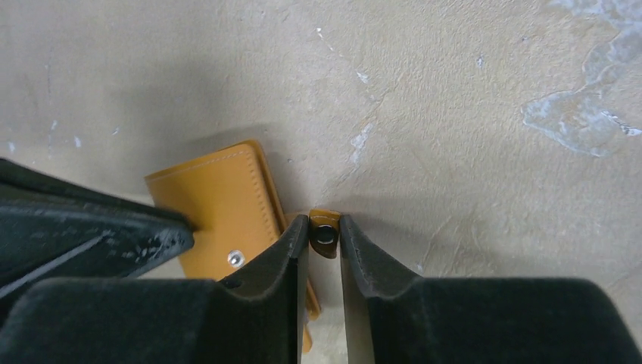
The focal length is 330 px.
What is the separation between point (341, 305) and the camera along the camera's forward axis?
17.6cm

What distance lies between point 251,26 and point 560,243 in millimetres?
162

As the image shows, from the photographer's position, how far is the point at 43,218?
11.7 centimetres

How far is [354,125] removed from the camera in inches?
5.77

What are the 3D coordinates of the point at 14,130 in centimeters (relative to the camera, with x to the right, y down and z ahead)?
(-22.2, -4.1, 23.0)

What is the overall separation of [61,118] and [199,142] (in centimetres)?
10.9

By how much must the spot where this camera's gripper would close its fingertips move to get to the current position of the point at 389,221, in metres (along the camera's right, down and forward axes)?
(0.031, 0.000, 0.004)

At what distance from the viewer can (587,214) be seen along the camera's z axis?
125 mm

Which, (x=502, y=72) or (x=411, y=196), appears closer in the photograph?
(x=502, y=72)

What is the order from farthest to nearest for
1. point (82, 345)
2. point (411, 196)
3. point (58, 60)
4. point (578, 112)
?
point (58, 60), point (411, 196), point (578, 112), point (82, 345)

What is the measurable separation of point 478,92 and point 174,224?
0.14m

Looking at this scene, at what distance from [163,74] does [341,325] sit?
166 mm

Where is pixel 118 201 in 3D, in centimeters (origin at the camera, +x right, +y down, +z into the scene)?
(-9.1, 0.6, 14.2)

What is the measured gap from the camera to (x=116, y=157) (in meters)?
0.20

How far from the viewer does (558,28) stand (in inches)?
4.45

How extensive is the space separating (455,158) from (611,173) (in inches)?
2.13

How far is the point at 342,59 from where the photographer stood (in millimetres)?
141

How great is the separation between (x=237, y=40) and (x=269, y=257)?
11.1cm

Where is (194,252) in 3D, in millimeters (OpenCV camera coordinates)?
(-69, 33, 170)

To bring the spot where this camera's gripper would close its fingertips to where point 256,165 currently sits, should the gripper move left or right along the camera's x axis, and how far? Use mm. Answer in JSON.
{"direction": "left", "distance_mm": 31}

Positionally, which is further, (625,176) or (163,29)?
(163,29)

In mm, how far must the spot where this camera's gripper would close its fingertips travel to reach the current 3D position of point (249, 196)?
36

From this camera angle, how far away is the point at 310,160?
0.520 ft

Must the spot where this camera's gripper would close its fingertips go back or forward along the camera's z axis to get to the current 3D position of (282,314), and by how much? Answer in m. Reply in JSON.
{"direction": "back", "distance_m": 0.091}

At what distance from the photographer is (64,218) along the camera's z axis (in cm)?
12.0

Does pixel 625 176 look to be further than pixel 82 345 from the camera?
Yes

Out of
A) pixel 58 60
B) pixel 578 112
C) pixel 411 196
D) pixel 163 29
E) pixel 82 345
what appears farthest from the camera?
pixel 58 60
